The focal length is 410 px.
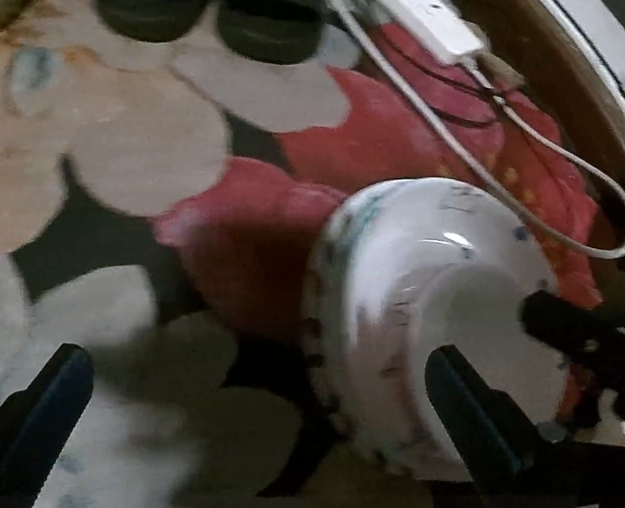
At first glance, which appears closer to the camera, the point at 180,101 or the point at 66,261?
the point at 66,261

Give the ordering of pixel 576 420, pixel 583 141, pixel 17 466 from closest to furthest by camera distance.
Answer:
pixel 17 466 → pixel 576 420 → pixel 583 141

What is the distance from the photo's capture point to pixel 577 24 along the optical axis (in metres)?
0.412

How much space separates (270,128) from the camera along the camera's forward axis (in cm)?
28.0

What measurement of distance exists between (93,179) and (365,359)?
7.46 inches

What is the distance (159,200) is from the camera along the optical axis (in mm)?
231

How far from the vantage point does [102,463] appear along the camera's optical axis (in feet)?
0.565

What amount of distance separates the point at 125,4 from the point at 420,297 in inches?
11.96

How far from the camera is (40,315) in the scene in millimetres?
183

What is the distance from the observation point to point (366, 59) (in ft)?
1.148

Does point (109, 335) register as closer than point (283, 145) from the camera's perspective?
Yes

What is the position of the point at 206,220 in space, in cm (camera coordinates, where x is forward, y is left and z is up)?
(23.9, 6.4, 2.0)

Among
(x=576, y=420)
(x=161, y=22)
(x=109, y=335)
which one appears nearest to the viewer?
(x=109, y=335)

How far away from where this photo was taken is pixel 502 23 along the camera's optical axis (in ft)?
1.557

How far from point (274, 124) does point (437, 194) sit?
0.126 meters

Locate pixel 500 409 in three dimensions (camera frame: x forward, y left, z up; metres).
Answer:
(0.083, -0.045, -0.036)

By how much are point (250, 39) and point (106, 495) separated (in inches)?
12.60

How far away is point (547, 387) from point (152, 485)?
0.252m

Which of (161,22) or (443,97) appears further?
(443,97)

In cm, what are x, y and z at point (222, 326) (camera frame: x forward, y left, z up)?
(22.3, 5.1, -4.1)

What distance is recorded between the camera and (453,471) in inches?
7.82

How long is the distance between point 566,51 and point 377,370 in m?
0.505

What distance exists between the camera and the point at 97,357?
0.621 feet
